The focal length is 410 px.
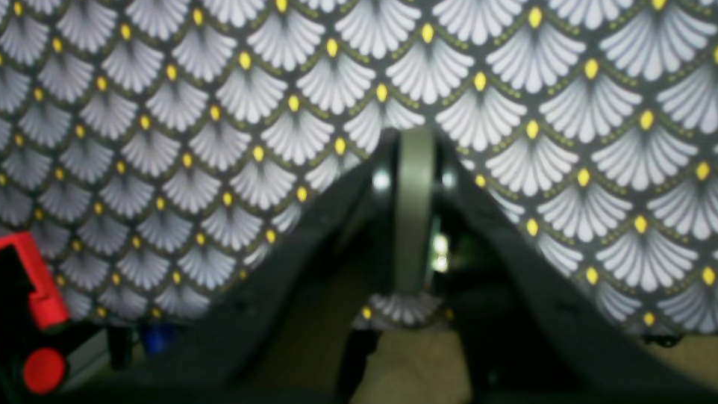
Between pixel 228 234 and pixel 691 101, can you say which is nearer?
pixel 691 101

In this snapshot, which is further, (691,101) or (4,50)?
(4,50)

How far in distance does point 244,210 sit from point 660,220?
6.83 inches

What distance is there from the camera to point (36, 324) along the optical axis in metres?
0.250

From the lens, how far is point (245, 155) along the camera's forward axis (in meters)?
0.187

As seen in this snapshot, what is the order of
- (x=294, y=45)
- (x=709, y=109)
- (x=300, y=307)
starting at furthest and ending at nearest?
(x=294, y=45), (x=709, y=109), (x=300, y=307)

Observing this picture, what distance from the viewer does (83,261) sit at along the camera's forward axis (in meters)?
0.235

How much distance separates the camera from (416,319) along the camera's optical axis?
18.1cm

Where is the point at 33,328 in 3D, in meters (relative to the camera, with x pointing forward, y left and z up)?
(0.249, 0.179, -0.069)

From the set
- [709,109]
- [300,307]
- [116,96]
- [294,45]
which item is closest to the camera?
[300,307]

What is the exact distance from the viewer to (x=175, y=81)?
187 millimetres

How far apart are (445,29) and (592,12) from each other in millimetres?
51

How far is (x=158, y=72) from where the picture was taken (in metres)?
0.189

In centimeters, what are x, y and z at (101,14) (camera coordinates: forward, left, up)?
(18.9, 11.4, 8.4)

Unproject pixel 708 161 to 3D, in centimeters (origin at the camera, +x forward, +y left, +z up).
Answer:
(12.8, -12.3, 1.4)

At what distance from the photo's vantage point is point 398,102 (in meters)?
0.159

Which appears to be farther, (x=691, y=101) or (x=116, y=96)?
(x=116, y=96)

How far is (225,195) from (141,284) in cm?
7.5

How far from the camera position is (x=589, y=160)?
0.464 ft

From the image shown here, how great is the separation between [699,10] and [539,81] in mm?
54

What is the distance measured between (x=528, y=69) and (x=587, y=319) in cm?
10.7

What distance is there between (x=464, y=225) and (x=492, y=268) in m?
0.013

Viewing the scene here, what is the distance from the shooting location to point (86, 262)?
23.4cm
